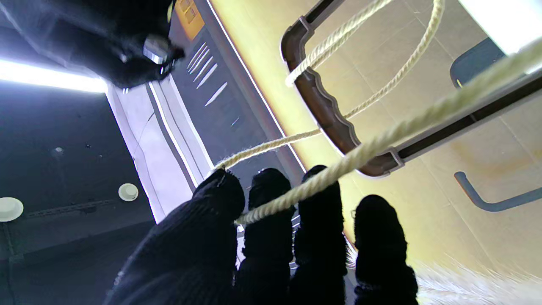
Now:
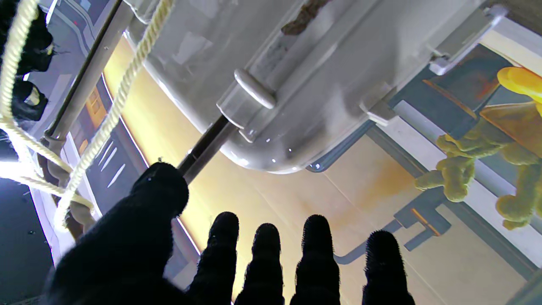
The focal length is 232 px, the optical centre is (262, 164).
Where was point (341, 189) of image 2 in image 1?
[511, 134]
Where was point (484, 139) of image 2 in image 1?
out of view
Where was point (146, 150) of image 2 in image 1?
[255, 70]
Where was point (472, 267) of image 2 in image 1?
out of view
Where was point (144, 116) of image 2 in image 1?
[254, 31]
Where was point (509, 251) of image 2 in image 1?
out of view
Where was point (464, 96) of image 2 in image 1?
out of view
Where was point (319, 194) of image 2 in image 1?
[479, 136]
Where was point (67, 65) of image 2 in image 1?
out of view
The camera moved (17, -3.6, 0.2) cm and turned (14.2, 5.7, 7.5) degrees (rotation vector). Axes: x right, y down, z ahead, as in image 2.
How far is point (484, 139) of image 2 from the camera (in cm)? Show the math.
Same point in image 1: out of view, so can't triangulate
Estimated depth: about 24.9 cm
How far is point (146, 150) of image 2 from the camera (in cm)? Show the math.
Same point in image 1: (255, 70)
Lens distortion: small
Corrected for the turn = (255, 70) rotated by (-14.2, -5.7, -7.5) degrees = (225, 134)
Shift in x = 225 - 146 = 79 px
Pixels from centre = 225 - 262 = -37 px
Depth = (focal length * move right - pixels from centre * move ahead) / shift = (232 * 17 - (-37) * 0.2) / 79 = (3944 - (-7.4)) / 79 = 3951.4 / 79 = 50.0 cm
